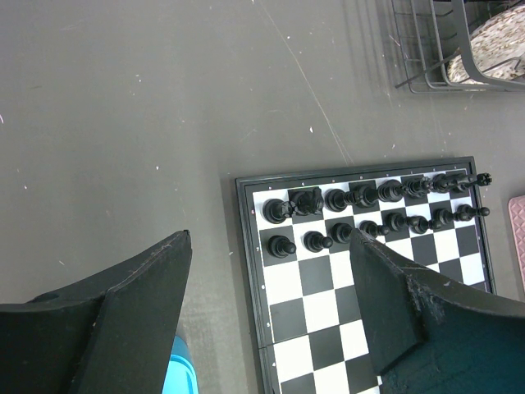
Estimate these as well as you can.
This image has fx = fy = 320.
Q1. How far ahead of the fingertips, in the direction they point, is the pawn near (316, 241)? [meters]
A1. Around 0.086 m forward.

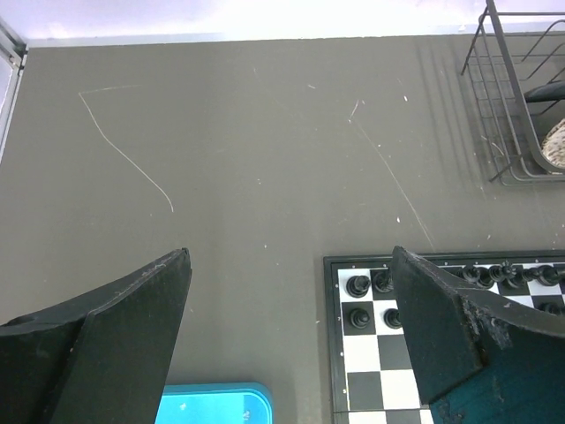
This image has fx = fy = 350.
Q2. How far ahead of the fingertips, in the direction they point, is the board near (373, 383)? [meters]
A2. Around 0.011 m forward.

